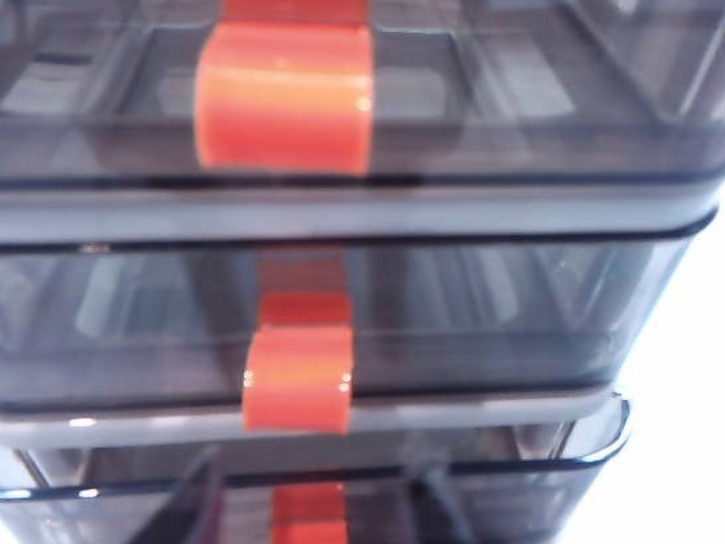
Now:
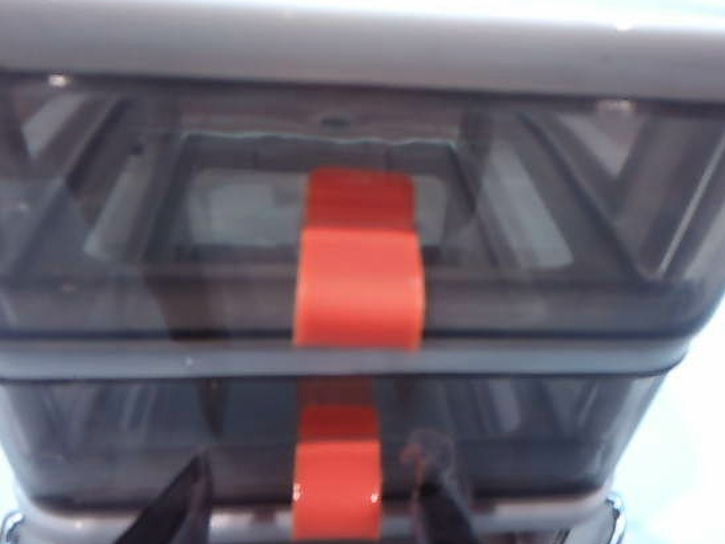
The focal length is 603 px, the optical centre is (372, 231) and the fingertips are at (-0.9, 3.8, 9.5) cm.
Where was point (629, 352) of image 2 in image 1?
[645, 204]
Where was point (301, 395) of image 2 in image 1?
[265, 281]
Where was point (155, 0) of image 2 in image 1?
out of view
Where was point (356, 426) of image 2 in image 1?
[326, 313]
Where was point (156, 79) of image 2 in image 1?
out of view
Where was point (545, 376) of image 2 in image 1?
[541, 240]
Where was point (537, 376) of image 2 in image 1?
[531, 240]
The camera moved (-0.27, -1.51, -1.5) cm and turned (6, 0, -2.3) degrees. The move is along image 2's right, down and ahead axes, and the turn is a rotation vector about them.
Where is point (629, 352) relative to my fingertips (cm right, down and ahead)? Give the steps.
Same point in image 1: (645, 204)
Lens distortion: small
Without the rotation = (645, 204) rotated by (-6, 0, 2.3) degrees = (645, 278)
Disparity in y = 278 − 352 = -74 px
Pixels from centre = 278 − 231 = 47 px
Depth = (focal length × move down − pixels from centre × move ahead) ÷ disparity = (603 × (-1.51) − 47 × (-1.5)) ÷ (-74) = (-910.53 − (-70.5)) ÷ (-74) = -840.03 ÷ (-74) = 11.4 cm
Right of the camera = (x − centre x) × depth ÷ focal length = (629 − 372) × 11.4 ÷ 603 = 4.9 cm
Down from the camera = (y − centre y) × depth ÷ focal length = (352 − 231) × 11.4 ÷ 603 = 2.3 cm
Offset = (right, down, depth) − fingertips = (4.9, 2.3, 11.4) − (-0.9, 3.8, 9.5) = (5.8, -1.5, 1.9) cm
Would the fingertips close on that exact spot? no
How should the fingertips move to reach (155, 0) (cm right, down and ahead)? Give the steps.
Same point in image 1: out of view, so can't triangulate
Estimated depth ≈ 7.6 cm
Right of the camera = (x − centre x) × depth ÷ focal length = (155 − 372) × 7.6 ÷ 603 = -2.7 cm
Down from the camera = (y − centre y) × depth ÷ focal length = (0 − 231) × 7.6 ÷ 603 = -2.9 cm
Offset = (right, down, depth) − fingertips = (-2.7, -2.9, 7.6) − (-0.9, 3.8, 9.5) = (-1.8, -6.7, -1.9) cm
Would the fingertips close on that exact spot? no
